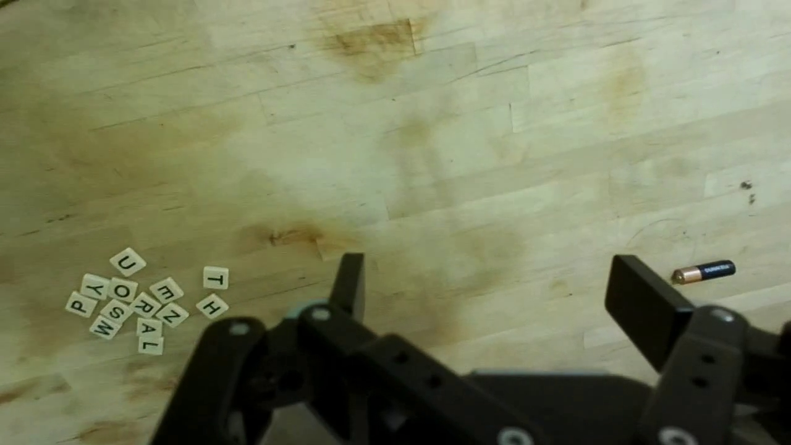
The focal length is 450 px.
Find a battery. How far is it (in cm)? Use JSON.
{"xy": [704, 272], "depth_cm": 40.6}
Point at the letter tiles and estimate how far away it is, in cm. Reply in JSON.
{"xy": [123, 288], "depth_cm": 35.5}
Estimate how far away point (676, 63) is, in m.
0.324
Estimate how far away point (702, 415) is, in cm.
7.4
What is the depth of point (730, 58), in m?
0.326
